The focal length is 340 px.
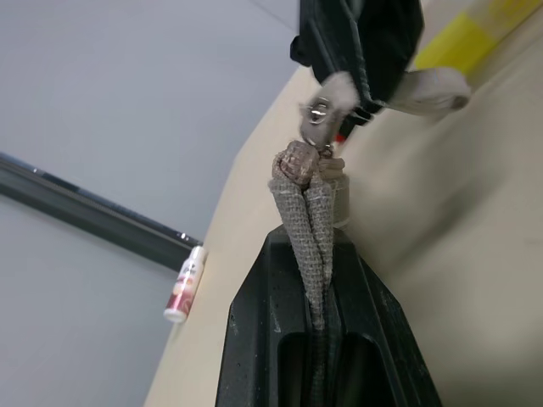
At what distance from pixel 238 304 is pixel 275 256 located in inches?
0.49

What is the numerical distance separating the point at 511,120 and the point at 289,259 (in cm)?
10.8

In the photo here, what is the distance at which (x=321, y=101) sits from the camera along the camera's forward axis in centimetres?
8.2

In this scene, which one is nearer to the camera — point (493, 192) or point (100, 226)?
point (493, 192)

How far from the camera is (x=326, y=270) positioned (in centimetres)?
6.6

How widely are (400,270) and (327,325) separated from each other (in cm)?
8.4

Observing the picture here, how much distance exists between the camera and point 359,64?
0.084m

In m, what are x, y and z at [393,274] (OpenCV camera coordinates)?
(0.051, 0.029, 0.137)

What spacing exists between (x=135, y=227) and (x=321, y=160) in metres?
0.811

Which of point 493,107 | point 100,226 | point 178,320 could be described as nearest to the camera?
point 493,107

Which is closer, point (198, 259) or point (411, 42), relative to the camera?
point (411, 42)

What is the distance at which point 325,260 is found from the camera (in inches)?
2.61

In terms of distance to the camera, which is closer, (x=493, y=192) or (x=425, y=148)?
(x=493, y=192)

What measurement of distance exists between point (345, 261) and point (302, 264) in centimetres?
1.0

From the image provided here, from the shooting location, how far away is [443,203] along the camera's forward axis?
0.130 meters

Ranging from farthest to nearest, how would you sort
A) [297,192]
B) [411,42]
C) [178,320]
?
[178,320] > [411,42] > [297,192]

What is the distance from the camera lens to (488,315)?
0.094 meters

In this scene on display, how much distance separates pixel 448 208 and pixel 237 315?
10.0cm

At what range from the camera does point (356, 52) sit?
0.084 metres

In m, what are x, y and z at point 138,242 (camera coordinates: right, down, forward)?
(-0.322, 0.094, 0.810)

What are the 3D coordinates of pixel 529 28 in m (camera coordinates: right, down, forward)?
(0.109, -0.074, 0.139)

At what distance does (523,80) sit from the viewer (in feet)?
0.417

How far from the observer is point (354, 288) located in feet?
0.210
